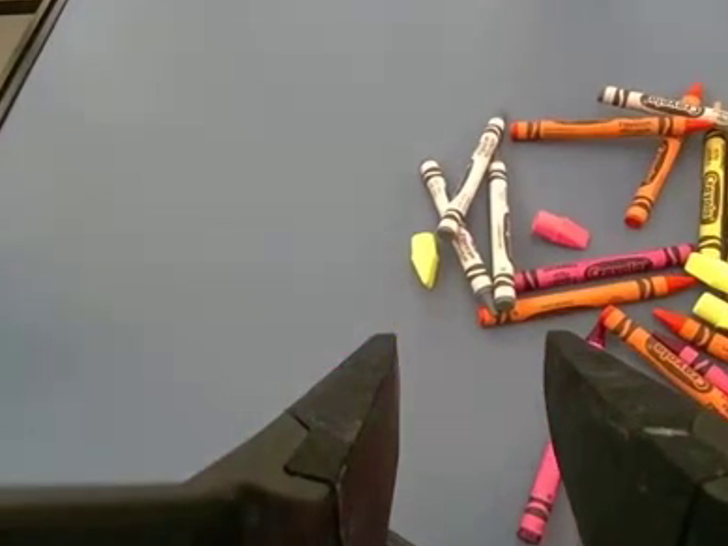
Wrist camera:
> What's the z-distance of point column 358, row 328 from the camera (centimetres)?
about 27.2 centimetres
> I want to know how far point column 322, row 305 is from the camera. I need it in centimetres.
about 28.2 centimetres
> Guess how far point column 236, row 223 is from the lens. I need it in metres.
about 0.316 metres
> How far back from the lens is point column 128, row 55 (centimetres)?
about 40.2 centimetres
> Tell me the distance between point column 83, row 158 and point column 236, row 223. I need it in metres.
about 0.116 metres
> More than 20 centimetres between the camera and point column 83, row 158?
yes
